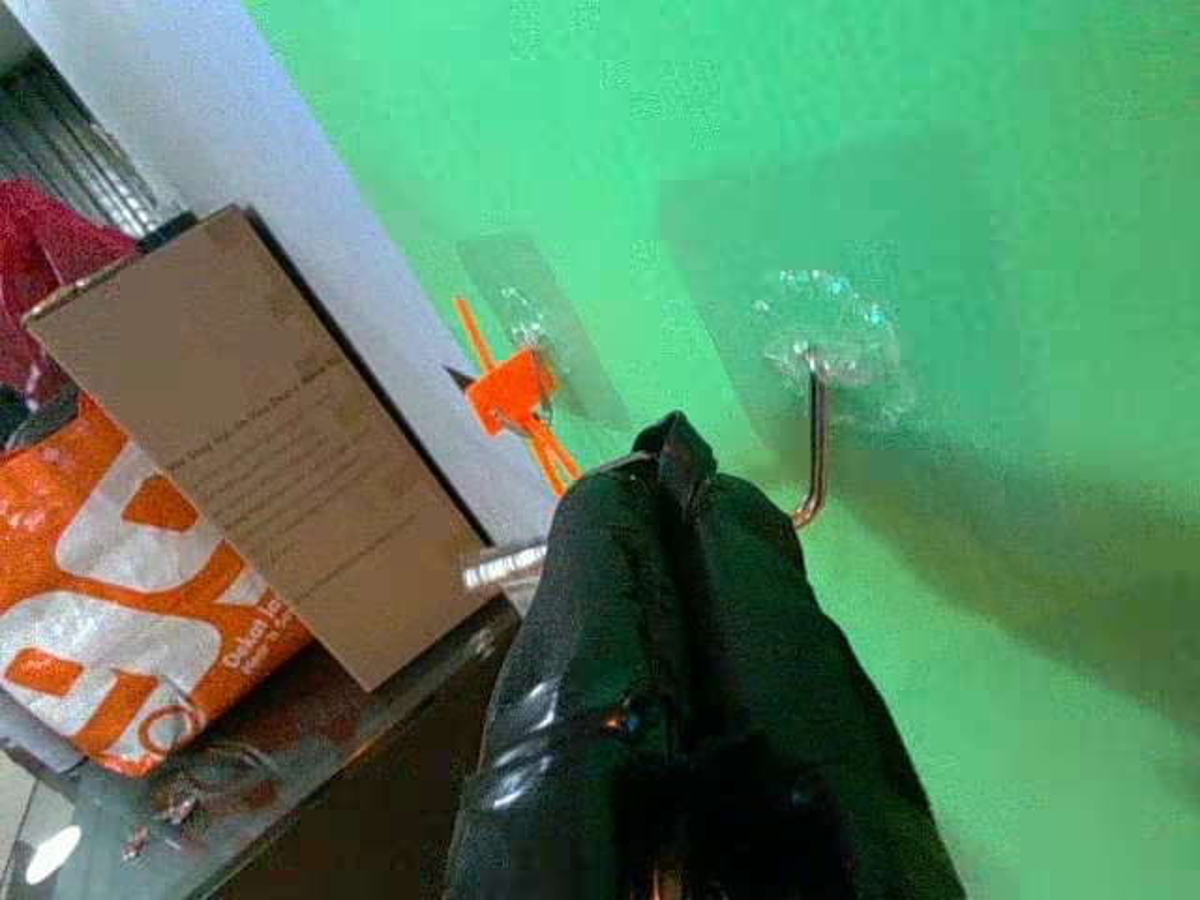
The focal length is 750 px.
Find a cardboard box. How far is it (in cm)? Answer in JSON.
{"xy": [194, 338], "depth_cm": 54.2}
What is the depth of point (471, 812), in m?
0.060
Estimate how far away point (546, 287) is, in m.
0.172
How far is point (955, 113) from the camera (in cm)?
6.8
